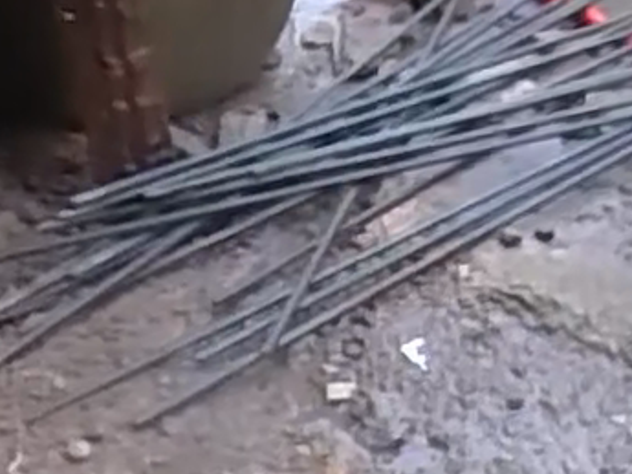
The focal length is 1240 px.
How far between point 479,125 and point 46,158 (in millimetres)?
446

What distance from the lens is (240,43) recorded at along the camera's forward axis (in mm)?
1325

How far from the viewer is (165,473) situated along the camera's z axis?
936 mm

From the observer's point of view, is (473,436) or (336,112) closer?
(473,436)

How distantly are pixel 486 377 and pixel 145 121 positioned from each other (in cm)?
40.4

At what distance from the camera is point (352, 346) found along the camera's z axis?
1048 millimetres

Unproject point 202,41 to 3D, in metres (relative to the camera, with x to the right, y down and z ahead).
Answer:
(-0.119, -0.205, 1.303)

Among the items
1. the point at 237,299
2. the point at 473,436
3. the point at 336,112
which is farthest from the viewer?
the point at 336,112

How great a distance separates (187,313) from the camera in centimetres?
109.5

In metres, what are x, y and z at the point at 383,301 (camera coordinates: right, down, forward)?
(0.060, 0.056, 1.084)

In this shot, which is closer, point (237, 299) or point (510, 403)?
point (510, 403)

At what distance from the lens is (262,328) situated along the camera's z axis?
1061 millimetres

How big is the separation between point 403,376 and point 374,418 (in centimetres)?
5.1

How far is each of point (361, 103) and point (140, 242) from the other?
0.310 metres

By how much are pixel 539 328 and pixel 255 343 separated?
239mm

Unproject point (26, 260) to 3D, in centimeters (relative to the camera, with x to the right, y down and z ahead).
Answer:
(-26.7, 2.2, 115.1)

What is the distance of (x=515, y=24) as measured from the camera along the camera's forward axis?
4.593ft

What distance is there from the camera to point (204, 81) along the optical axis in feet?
4.433

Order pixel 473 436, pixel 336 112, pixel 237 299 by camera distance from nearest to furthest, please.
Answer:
pixel 473 436
pixel 237 299
pixel 336 112

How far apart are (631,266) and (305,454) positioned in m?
0.350

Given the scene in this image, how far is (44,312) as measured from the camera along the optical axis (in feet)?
3.582

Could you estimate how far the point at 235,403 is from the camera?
39.25 inches

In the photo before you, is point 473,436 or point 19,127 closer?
point 473,436
